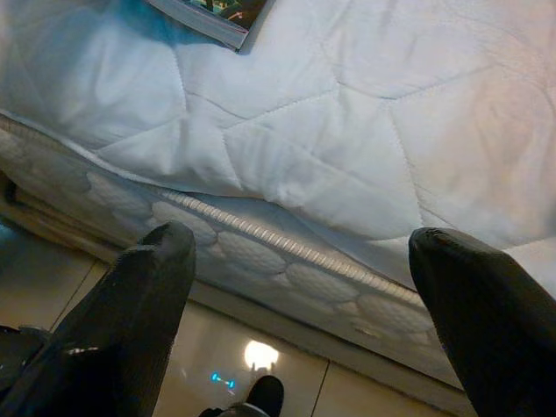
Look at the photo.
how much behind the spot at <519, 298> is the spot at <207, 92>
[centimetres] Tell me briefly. About 18.3 cm.
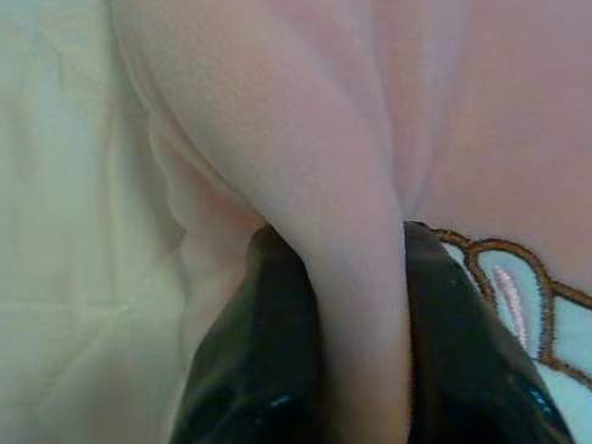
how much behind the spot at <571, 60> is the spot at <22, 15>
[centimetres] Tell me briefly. About 5.7 cm.
